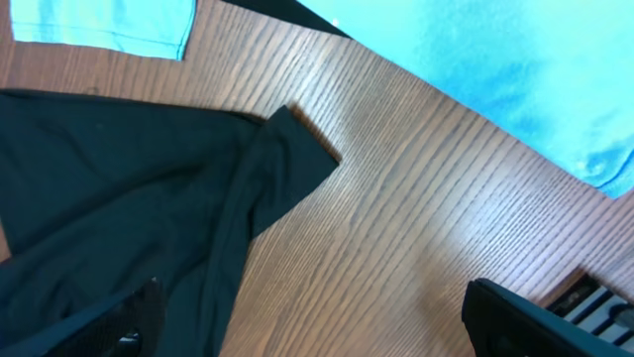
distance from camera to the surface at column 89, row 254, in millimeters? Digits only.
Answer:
378
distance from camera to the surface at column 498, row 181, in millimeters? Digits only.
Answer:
276
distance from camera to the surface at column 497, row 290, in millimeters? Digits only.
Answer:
82
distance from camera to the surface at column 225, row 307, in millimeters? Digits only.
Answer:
364
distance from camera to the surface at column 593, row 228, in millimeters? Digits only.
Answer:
273
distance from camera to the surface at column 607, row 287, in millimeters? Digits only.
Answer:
285
